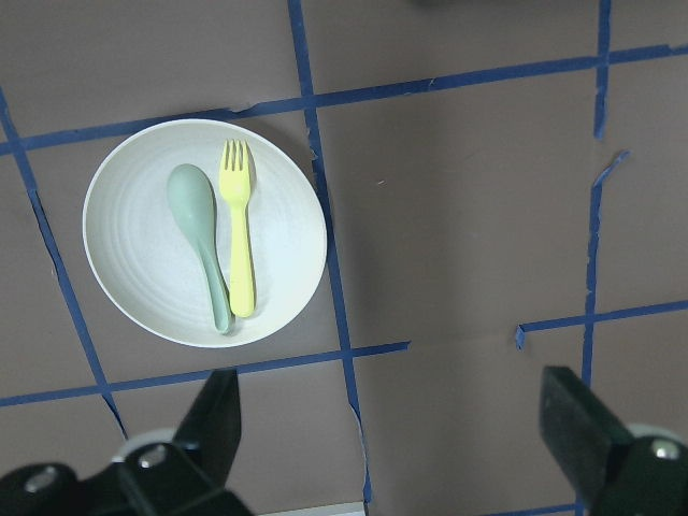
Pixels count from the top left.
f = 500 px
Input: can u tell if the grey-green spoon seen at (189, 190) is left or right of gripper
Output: For the grey-green spoon seen at (189, 190), it's left.
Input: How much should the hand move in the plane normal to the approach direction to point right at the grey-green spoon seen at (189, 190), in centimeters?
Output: The gripper should go 15.0 centimeters left and 3.9 centimeters up.
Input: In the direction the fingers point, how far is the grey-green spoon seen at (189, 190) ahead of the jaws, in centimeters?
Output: Looks like 26.0 centimeters.
